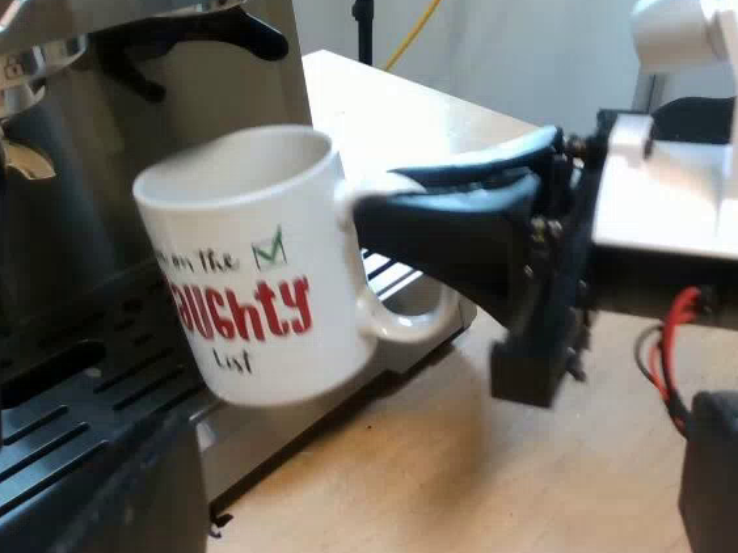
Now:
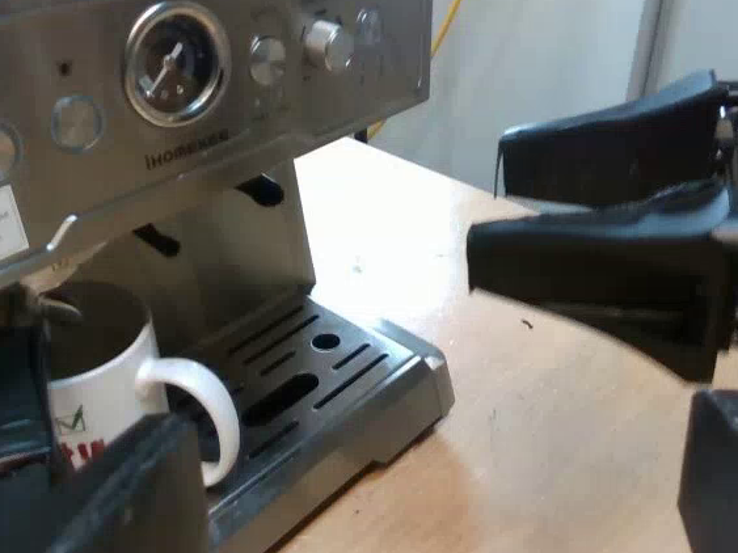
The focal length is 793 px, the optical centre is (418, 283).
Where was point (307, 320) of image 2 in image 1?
hidden
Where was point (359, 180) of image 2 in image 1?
[366, 100]
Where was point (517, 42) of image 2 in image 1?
out of view
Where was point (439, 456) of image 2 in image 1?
[460, 372]
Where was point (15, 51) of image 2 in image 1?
out of view
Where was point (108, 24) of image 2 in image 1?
out of view
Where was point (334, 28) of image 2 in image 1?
out of view
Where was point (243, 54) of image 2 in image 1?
out of view
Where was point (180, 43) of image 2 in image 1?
out of view
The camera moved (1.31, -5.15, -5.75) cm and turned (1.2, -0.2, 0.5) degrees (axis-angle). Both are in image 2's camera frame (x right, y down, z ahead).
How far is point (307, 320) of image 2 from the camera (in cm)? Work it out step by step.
Match in image 1: hidden, so can't triangulate
Estimated depth ≈ 53.5 cm
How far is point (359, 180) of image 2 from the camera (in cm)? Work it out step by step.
Match in image 1: (366, 100)
Lens distortion: small
Corrected for the turn = (366, 100) rotated by (-1.2, 0.2, -0.5) degrees = (367, 118)
Shift in y = 118 − 180 = -62 px
Pixels from centre = 118 − 283 = -165 px
Depth = (focal length × move down − pixels from centre × move ahead) ÷ shift = (793 × (-5.15) − (-165) × (-5.75)) ÷ (-62) = (-4083.95 − 948.75) ÷ (-62) = -5032.7 ÷ (-62) = 81.2 cm
